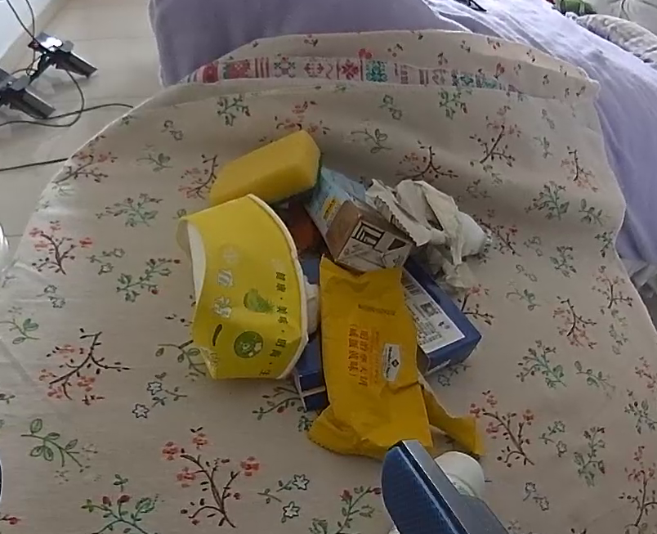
**From where this photo was taken, how far away is the surface at x=524, y=112? Answer in a sentence.**
From the lens, the surface at x=524, y=112 is about 49.5 cm away.

**From where this photo was taken, how far away is the surface at x=333, y=244? Answer in a sentence.**
From the lens, the surface at x=333, y=244 is about 33.0 cm away.

**From where this photo was taken, how far away is the surface at x=118, y=100? Answer in a sentence.**
From the lens, the surface at x=118, y=100 is about 126.9 cm away.

